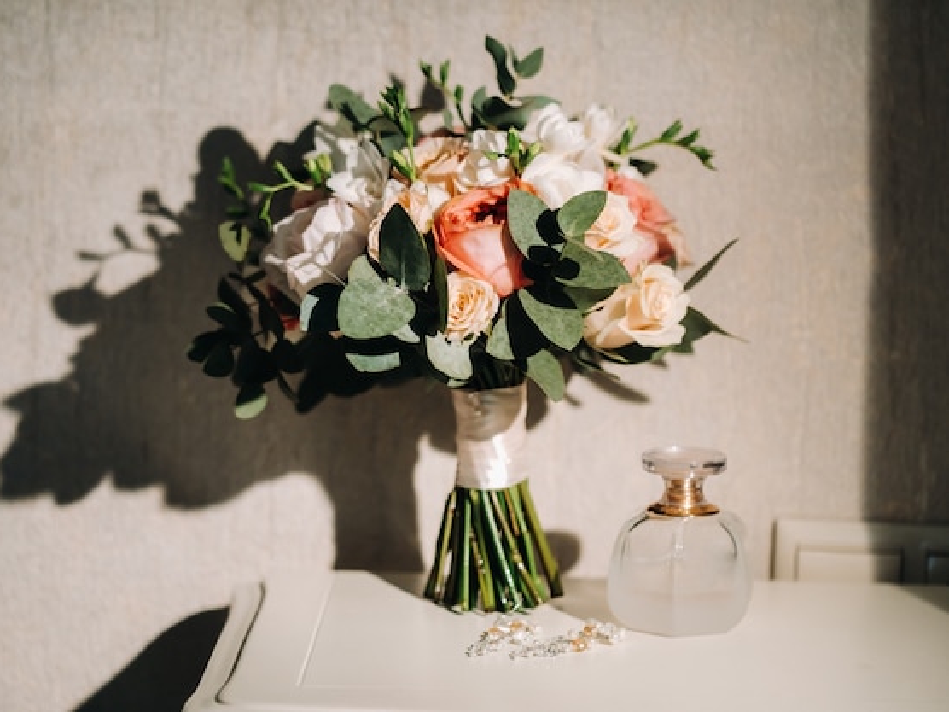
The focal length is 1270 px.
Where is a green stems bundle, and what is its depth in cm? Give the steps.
Location: (492, 552)
Edges: (480, 490), (504, 610)
Size in pixels = sqrt((504 - 480)**2 + (610 - 490)**2) = 122 px
Physical size ~ 7.2 cm
Distance = focal length * physical size / size in pixels = 1270 * 7.2 / 122 = 75.0 cm
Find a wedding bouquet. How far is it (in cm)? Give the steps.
Location: (454, 274)
Edges: (203, 366), (710, 166)
Size in pixels = sqrt((710 - 203)**2 + (366 - 166)**2) = 545 px
Physical size ~ 29.5 cm
Distance = focal length * physical size / size in pixels = 1270 * 29.5 / 545 = 68.7 cm
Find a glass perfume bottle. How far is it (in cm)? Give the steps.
Location: (680, 554)
Edges: (675, 634), (688, 448)
Size in pixels = sqrt((688 - 675)**2 + (634 - 448)**2) = 186 px
Physical size ~ 10.5 cm
Distance = focal length * physical size / size in pixels = 1270 * 10.5 / 186 = 71.7 cm
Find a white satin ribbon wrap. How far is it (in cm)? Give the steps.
Location: (490, 437)
Edges: (489, 489), (494, 388)
Size in pixels = sqrt((494 - 489)**2 + (489 - 388)**2) = 101 px
Physical size ~ 5.9 cm
Distance = focal length * physical size / size in pixels = 1270 * 5.9 / 101 = 74.2 cm
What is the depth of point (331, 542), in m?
0.86
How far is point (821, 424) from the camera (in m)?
0.84
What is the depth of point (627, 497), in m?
0.85
